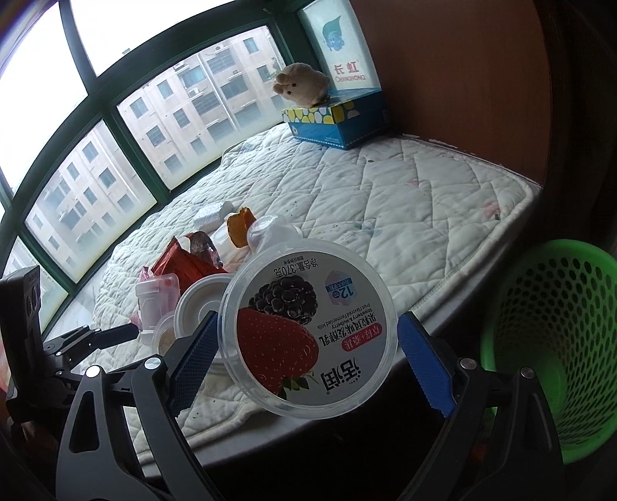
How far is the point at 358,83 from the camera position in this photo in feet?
2.639

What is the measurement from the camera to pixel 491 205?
193 millimetres

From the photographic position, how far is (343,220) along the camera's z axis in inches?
10.67

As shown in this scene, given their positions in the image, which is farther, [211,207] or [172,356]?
[211,207]

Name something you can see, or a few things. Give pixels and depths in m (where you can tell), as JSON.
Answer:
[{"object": "green basket", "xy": [547, 346]}, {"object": "cup", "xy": [196, 308], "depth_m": 0.180}, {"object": "yogurt tub", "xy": [308, 328], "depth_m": 0.105}]

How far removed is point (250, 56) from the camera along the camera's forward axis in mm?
576

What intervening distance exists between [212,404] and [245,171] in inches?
19.69

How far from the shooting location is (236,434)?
0.145 m

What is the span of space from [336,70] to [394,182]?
0.898 meters

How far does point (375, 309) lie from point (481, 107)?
29.6 centimetres

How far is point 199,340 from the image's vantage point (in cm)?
8.6

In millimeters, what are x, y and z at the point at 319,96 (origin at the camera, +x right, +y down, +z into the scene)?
(16, -275, 368)

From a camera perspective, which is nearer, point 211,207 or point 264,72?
point 211,207

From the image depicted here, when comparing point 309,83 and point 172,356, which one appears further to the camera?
point 309,83

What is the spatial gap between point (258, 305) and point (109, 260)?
2.615 ft

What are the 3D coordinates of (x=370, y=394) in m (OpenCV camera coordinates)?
(0.029, 0.072, 0.099)

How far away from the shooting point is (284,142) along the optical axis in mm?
589

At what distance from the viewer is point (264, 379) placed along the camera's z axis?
0.093m
